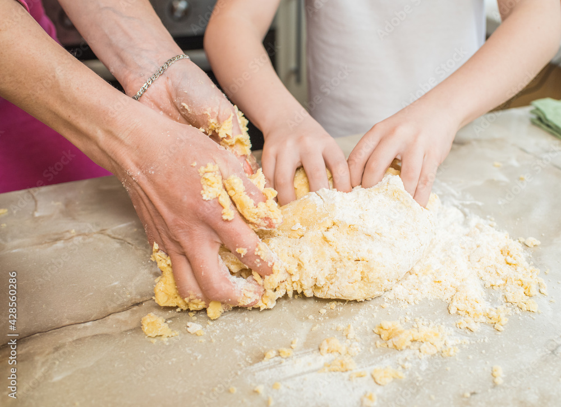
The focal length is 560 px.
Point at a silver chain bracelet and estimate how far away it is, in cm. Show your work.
Location: (158, 74)
Opposite edges: (132, 98), (184, 54)
Apparent size = √((184 - 132)² + (98 - 54)²) = 68 px
Actual size ≈ 6.0 cm
Depth = focal length × actual size / apparent size = 560 × 6.0 / 68 = 49.4 cm
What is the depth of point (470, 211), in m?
0.54
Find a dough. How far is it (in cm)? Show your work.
Location: (332, 245)
Opposite edges: (157, 294), (431, 218)
Apparent size = √((431 - 157)² + (294 - 218)²) = 284 px
Actual size ≈ 22.6 cm
Depth = focal length × actual size / apparent size = 560 × 22.6 / 284 = 44.6 cm
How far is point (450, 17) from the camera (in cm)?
65.2
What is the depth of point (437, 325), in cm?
41.8
